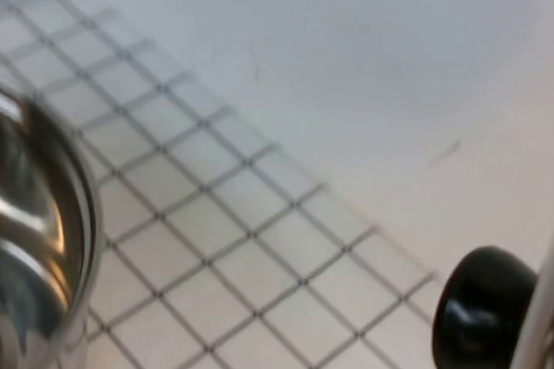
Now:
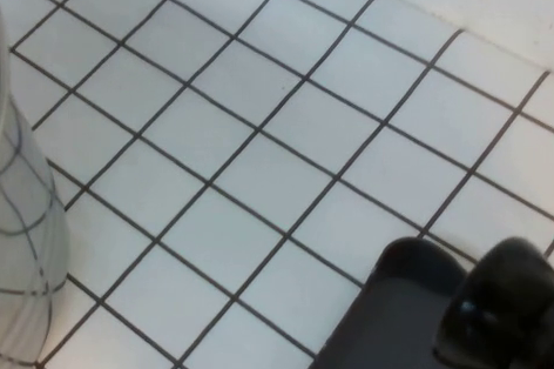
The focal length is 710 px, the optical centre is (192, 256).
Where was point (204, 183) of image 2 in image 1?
[204, 349]
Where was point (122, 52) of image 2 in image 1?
[160, 223]
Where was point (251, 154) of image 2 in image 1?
[251, 336]
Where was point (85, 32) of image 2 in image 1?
[133, 199]
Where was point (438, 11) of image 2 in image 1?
[414, 256]
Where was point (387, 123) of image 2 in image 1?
[359, 336]
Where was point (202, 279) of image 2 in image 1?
out of view
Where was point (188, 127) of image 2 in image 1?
[200, 298]
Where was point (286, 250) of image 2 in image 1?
out of view
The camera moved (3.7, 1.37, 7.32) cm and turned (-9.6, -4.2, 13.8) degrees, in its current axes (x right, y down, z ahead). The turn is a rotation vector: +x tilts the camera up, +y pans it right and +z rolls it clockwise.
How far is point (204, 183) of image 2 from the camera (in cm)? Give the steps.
Same point in image 1: (204, 349)
Lens distortion: small
Corrected for the turn = (204, 349) rotated by (9.6, 4.2, -13.8) degrees = (263, 219)
Parallax in x = 263 - 204 = 59 px
Pixels from centre = 263 - 192 = 71 px
Depth = (focal length × move right - pixels from centre × move ahead) / parallax = (710 × 3.7 - 71 × 7.32) / 59 = (2627 - 519.72) / 59 = 2107.28 / 59 = 35.7 cm
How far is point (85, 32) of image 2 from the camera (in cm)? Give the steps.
Same point in image 1: (133, 199)
Lens distortion: small
Corrected for the turn = (133, 199) rotated by (9.6, 4.2, -13.8) degrees = (157, 88)
Parallax in x = 157 - 85 = 72 px
Pixels from centre = 157 - 192 = -35 px
Depth = (focal length × move right - pixels from centre × move ahead) / parallax = (710 × 3.7 - (-35) × 7.32) / 72 = (2627 - (-256.2)) / 72 = 2883.2 / 72 = 40.0 cm
